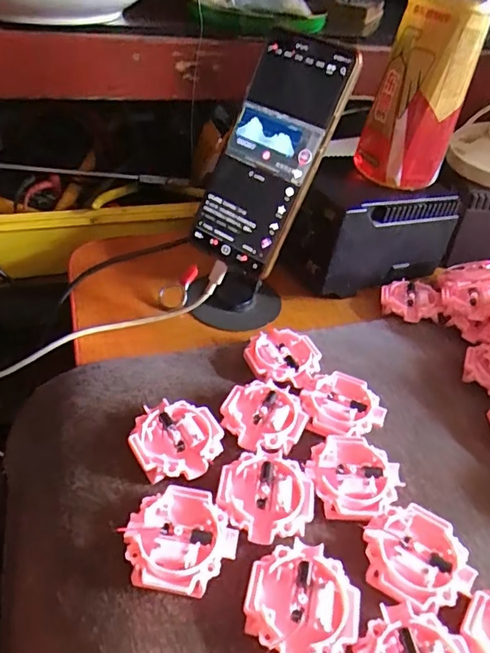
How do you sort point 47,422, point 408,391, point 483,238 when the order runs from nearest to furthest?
point 47,422, point 408,391, point 483,238

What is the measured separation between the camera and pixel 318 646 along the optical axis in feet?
0.733

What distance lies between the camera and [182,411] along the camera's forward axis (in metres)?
0.313

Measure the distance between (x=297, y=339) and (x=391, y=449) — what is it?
0.351 feet

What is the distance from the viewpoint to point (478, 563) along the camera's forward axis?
0.276m

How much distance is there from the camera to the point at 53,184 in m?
0.524

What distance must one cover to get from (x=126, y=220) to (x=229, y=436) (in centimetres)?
29.9

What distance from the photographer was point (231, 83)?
19.29 inches

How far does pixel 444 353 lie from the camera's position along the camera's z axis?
411mm

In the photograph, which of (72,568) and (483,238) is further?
(483,238)

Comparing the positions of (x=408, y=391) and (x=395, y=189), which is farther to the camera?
(x=395, y=189)

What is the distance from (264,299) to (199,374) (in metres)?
0.116

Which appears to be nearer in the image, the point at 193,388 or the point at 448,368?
the point at 193,388

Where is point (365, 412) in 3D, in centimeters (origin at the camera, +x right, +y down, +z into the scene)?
(8.0, 5.7, 33.3)

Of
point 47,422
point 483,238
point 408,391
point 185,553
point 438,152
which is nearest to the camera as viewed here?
point 185,553

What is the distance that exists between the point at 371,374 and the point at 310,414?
76 mm

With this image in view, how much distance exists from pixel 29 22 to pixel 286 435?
0.356 metres

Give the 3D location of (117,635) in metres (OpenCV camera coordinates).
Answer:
(-0.059, 0.142, 0.231)

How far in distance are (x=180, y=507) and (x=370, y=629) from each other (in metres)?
0.108

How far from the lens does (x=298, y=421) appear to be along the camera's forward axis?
32.1 cm

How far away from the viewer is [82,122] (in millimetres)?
565

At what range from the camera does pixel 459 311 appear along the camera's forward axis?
1.385 ft

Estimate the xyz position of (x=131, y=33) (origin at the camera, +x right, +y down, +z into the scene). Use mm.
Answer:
(-93, -240, 413)
